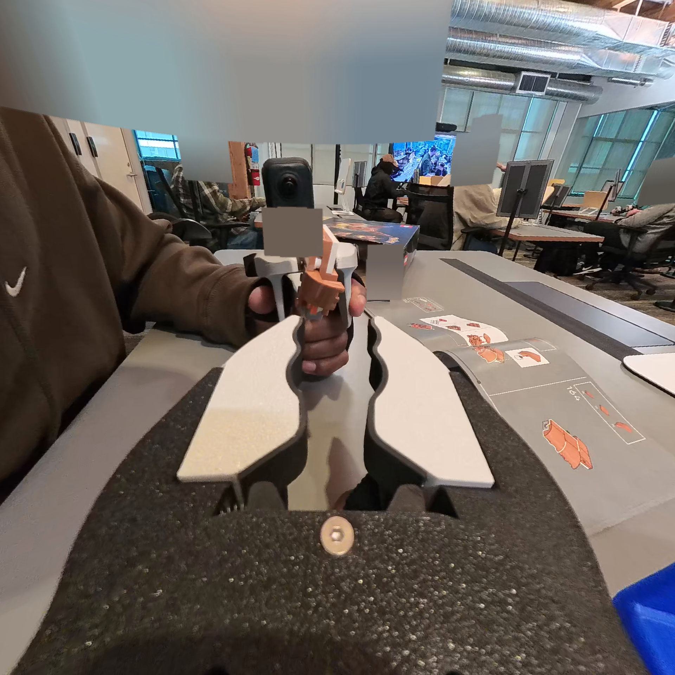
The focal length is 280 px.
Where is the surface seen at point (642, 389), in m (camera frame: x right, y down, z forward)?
(0.315, 0.054, 0.293)

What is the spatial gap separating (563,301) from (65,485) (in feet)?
2.240

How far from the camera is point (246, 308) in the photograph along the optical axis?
306mm

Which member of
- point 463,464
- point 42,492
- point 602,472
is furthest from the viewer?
point 602,472

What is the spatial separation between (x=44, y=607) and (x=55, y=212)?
264 mm

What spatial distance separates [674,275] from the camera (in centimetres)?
374.9

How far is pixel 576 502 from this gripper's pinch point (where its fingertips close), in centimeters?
19.4

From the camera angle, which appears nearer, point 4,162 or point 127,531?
point 127,531

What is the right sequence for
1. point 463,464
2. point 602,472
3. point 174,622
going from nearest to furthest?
point 174,622, point 463,464, point 602,472

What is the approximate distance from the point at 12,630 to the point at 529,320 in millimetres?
553

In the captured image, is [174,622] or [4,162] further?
[4,162]

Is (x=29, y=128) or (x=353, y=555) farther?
(x=29, y=128)

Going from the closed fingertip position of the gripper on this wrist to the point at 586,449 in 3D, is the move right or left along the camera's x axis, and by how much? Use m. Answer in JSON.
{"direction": "right", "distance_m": 0.186}

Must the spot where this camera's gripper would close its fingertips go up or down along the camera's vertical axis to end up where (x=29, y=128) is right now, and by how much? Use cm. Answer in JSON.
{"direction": "up", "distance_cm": 15.4}

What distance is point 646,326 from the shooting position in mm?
430

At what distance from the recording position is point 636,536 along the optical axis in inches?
6.66

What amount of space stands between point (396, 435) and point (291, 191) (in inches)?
9.79

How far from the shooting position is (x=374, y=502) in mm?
180

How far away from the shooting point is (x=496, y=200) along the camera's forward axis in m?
2.179

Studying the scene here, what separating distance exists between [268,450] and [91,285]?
289 millimetres

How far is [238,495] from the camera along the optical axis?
0.064 metres

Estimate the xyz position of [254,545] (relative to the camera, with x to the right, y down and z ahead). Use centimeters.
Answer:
(-1.4, 3.6, 4.8)

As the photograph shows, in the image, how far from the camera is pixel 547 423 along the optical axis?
8.72 inches

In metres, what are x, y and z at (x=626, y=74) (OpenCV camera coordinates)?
(4.614, -4.193, 4.518)

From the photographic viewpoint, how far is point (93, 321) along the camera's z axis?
0.843ft

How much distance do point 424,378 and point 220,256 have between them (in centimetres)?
65.7

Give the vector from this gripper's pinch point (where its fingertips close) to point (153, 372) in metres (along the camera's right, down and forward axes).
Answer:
(-0.183, 0.043, 0.138)
